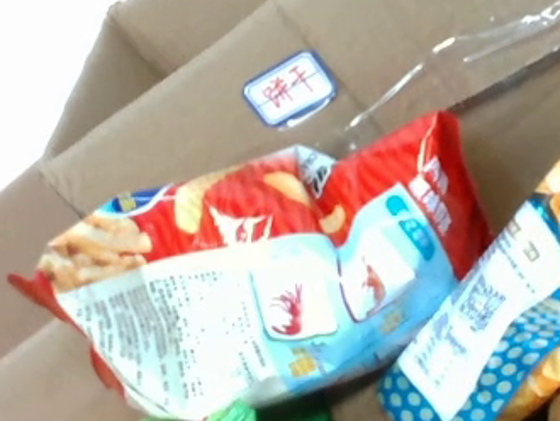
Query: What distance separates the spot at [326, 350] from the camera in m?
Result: 0.420
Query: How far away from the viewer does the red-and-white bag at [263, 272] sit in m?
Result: 0.417
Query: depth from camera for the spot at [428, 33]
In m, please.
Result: 0.408
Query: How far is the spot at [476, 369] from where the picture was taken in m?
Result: 0.390
